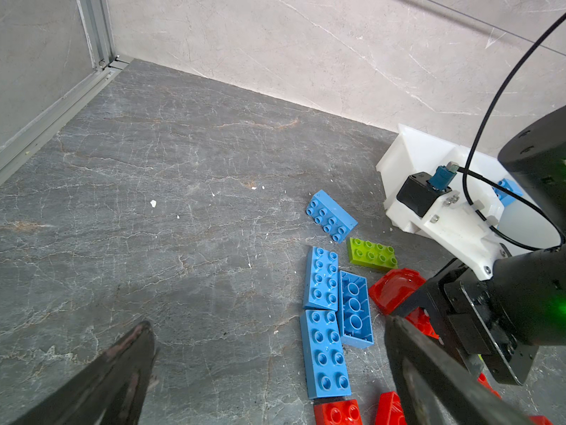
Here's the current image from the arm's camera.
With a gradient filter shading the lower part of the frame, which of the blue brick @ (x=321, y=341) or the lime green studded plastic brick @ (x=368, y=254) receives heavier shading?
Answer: the blue brick
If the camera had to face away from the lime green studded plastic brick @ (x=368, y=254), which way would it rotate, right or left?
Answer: left
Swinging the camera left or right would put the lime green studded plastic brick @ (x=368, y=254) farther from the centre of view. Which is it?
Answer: left
